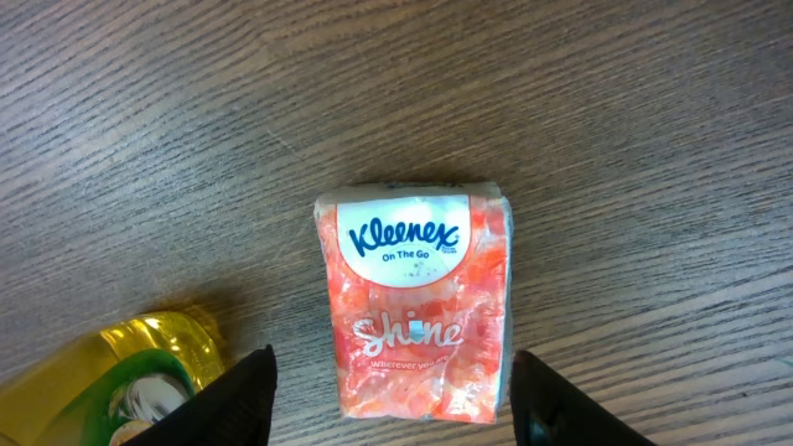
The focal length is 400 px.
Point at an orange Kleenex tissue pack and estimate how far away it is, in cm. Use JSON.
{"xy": [414, 239], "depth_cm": 11.0}
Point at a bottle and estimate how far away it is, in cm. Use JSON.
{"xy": [103, 389], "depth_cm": 11.6}
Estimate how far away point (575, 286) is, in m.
0.138
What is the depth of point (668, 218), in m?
0.128
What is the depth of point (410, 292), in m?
0.115
